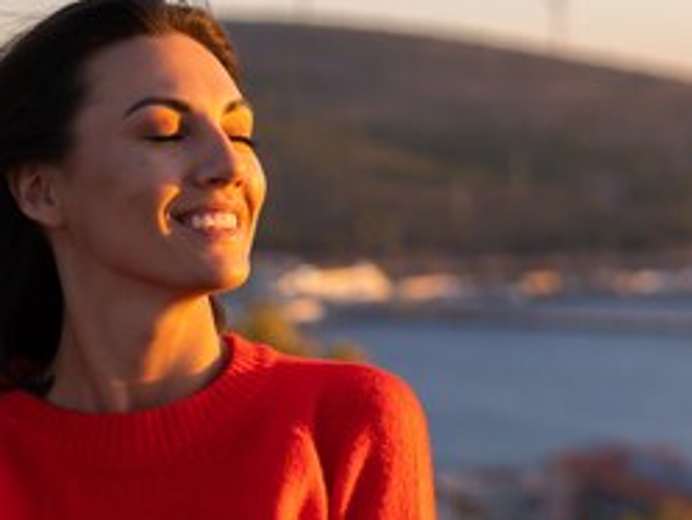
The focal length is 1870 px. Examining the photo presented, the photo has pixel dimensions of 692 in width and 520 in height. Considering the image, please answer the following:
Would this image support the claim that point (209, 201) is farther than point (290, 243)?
No

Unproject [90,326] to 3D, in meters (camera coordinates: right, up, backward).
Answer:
(-0.18, -0.05, -1.34)

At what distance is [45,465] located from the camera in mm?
1301

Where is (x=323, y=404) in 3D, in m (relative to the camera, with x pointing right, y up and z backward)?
(-0.02, -0.10, -1.30)

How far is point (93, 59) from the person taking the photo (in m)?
1.33

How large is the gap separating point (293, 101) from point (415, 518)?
7498 cm

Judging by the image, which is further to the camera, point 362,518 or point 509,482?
point 509,482

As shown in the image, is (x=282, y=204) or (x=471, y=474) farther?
(x=282, y=204)

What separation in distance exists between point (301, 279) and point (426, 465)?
52.4 metres

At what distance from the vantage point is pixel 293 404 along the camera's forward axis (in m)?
1.30

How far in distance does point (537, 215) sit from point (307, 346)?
202 feet

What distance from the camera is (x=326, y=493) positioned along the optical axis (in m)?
1.28

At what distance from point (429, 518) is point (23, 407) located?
302 mm

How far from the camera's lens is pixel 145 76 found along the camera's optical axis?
52.1 inches

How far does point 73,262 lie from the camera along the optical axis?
1.36 m

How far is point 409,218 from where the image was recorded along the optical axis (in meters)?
65.8

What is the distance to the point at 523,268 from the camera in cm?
6753

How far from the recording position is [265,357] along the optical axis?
1360 millimetres

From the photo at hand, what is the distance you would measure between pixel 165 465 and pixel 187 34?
1.05 ft

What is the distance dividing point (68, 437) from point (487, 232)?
220 feet

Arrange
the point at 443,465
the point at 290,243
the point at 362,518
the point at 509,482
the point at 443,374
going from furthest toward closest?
the point at 290,243 > the point at 443,374 > the point at 443,465 > the point at 509,482 > the point at 362,518

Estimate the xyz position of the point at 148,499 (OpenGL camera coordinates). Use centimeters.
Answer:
(-13, -16, -127)

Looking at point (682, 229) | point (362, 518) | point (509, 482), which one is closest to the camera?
point (362, 518)
